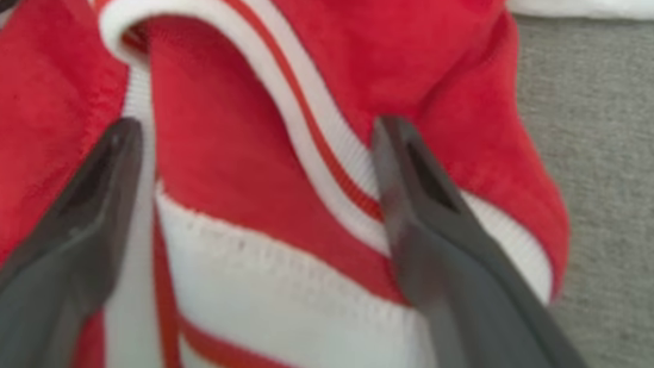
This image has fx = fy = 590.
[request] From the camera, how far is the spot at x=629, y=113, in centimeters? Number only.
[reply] 11.2
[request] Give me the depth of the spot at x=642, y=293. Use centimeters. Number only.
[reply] 9.8
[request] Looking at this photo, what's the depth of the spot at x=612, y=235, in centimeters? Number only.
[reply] 10.2
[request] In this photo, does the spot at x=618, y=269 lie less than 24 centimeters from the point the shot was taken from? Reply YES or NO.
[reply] YES
